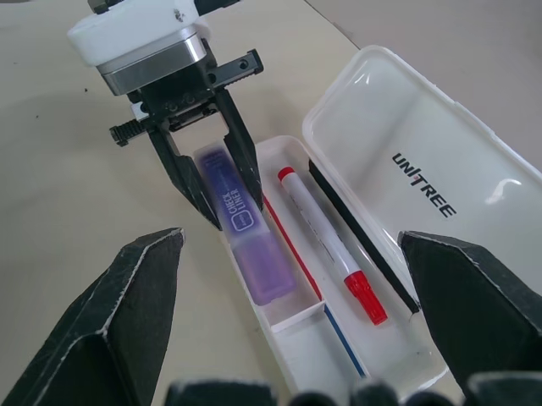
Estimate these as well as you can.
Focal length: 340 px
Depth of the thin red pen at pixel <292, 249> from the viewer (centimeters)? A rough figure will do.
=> Roughly 22 cm.
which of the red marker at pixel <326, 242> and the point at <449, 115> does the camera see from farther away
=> The red marker at pixel <326, 242>.
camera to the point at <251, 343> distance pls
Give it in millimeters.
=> Roughly 194 mm.
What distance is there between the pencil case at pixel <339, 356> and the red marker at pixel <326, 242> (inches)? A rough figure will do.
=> Roughly 3 in.
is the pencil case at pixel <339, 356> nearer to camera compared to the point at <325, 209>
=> Yes.
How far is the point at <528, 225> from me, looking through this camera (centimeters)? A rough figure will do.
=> Roughly 16 cm.
